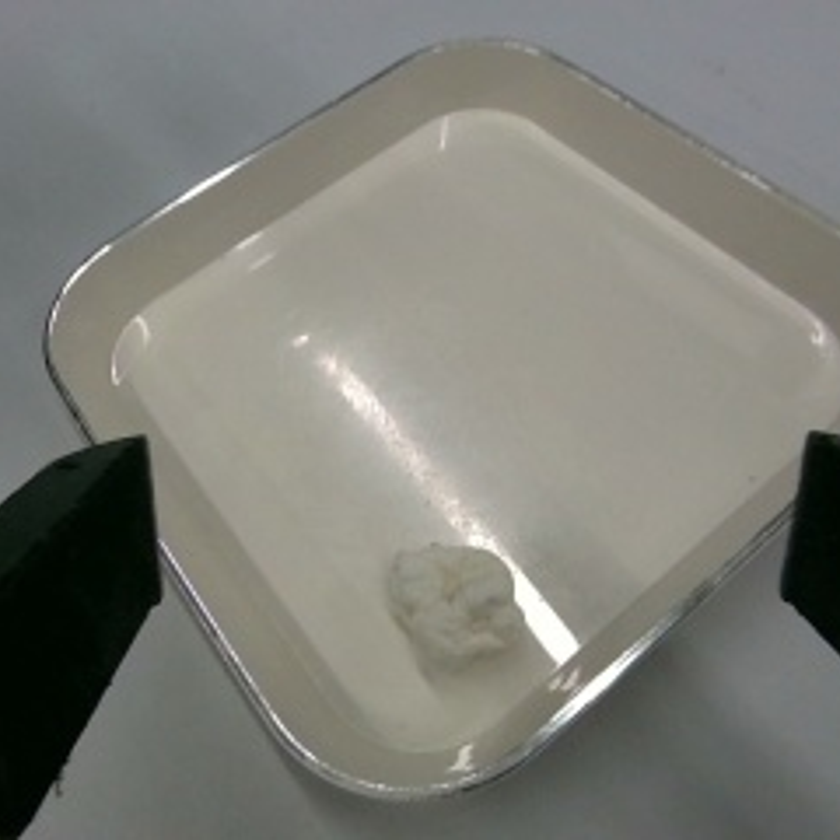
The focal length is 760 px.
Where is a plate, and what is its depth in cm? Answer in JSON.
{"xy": [484, 299], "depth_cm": 18.2}
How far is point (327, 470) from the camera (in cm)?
16.5
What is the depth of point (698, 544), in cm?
14.5
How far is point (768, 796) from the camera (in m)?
0.125
